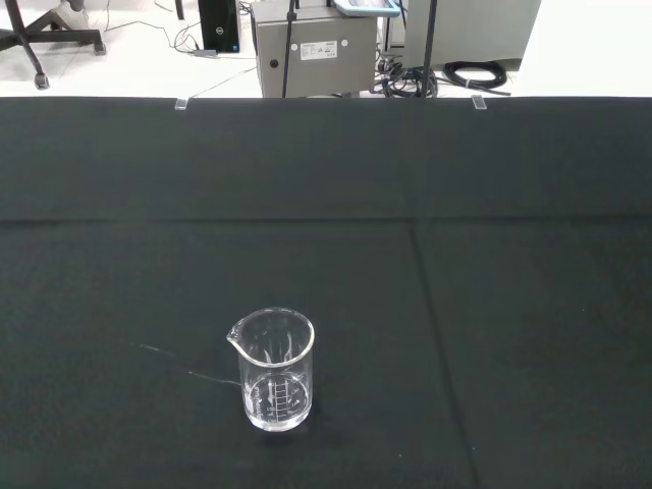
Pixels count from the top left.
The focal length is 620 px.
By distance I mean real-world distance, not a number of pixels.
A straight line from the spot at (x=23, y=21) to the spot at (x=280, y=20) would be 1.22 m long.
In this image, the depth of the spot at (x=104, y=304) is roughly 0.68 m.
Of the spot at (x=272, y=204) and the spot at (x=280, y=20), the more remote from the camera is the spot at (x=280, y=20).
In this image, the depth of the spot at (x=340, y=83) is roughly 2.24 m.
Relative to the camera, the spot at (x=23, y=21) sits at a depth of 2.58 m.
